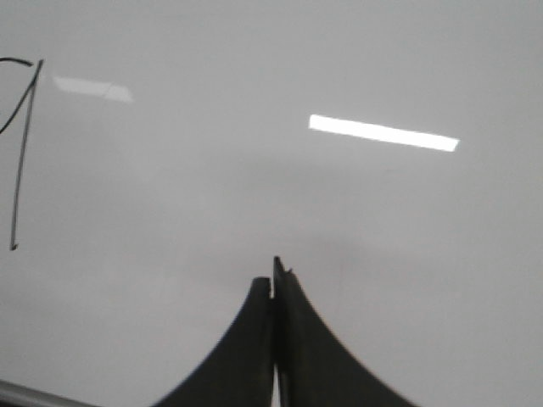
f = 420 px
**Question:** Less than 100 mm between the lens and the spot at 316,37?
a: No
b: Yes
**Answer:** a

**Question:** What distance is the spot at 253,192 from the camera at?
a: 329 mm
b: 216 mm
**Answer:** a

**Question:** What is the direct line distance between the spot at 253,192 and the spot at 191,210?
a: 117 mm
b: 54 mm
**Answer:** b

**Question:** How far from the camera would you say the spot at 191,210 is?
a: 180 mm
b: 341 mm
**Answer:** b

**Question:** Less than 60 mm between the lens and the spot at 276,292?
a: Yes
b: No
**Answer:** b

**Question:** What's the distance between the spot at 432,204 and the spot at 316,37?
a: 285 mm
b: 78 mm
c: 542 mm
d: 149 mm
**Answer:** d

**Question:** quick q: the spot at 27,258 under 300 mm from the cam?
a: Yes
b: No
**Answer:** b

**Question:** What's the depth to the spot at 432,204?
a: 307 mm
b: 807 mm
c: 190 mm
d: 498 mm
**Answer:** a

